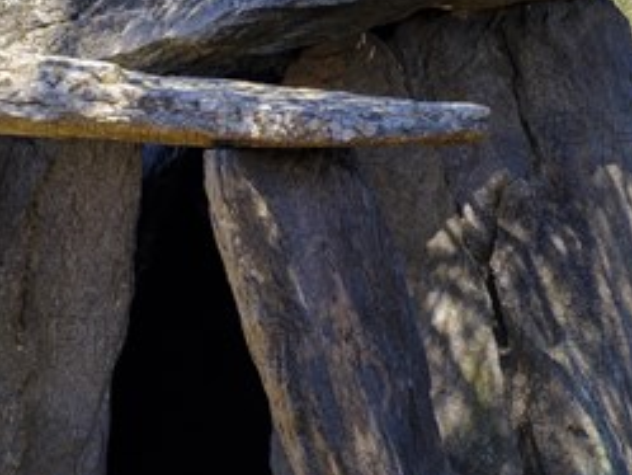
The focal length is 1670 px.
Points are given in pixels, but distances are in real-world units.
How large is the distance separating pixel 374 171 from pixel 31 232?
4.58 ft

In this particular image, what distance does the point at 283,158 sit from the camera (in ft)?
18.6

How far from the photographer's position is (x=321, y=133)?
547 centimetres

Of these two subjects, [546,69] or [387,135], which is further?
[546,69]

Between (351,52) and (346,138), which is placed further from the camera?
(351,52)

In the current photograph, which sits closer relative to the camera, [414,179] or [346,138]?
[346,138]

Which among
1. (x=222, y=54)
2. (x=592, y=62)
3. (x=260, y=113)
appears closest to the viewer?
(x=260, y=113)

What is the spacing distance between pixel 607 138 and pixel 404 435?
2.15 meters

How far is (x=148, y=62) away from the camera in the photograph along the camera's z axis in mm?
6255

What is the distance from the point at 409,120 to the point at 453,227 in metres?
1.24

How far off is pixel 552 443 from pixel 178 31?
2200mm

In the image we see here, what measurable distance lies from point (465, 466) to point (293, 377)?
127 cm

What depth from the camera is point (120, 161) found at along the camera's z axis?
6631 millimetres

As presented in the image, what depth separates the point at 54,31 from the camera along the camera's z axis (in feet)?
21.4

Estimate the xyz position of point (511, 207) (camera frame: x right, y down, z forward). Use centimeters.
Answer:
(81, -13, 695)

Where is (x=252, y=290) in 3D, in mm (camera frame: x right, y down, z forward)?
(-211, 177, 5541)

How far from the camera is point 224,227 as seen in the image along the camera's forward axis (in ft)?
18.3

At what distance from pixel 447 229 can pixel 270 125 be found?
1591 millimetres

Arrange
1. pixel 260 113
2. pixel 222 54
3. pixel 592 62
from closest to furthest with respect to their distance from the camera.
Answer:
1. pixel 260 113
2. pixel 222 54
3. pixel 592 62

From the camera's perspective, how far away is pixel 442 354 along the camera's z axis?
261 inches

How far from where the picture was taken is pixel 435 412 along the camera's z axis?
6.33 metres

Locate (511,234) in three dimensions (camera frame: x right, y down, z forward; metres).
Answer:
(0.81, -0.01, 6.90)

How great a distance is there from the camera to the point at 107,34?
636cm
